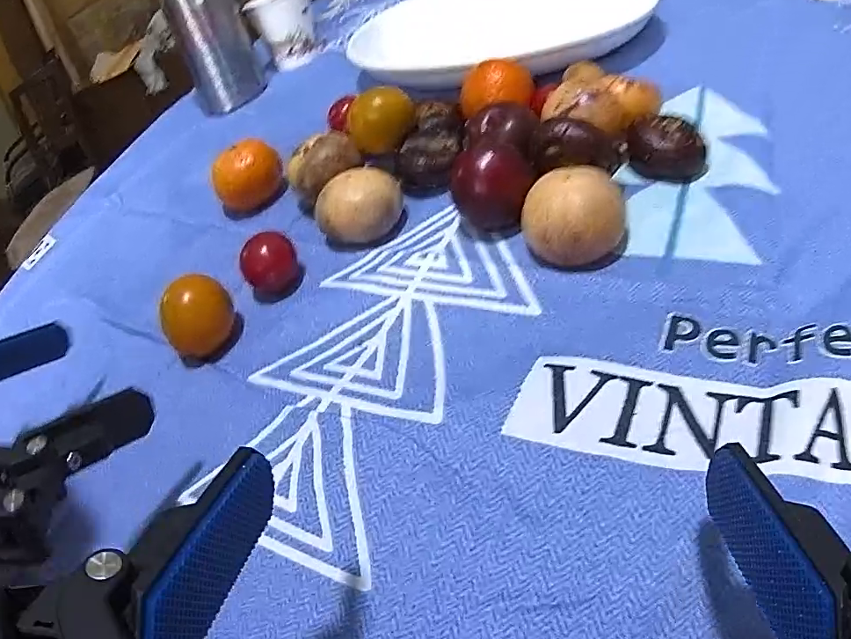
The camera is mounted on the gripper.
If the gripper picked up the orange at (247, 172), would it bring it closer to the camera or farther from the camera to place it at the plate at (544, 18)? farther
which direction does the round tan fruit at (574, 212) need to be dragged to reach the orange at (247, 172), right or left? left
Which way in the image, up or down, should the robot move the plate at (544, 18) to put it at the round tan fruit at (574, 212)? down
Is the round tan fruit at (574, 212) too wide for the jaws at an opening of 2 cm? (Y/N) Y
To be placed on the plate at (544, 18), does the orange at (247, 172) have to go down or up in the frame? up
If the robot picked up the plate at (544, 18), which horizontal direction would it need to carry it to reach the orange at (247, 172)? left
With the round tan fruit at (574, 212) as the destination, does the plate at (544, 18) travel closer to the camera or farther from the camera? closer
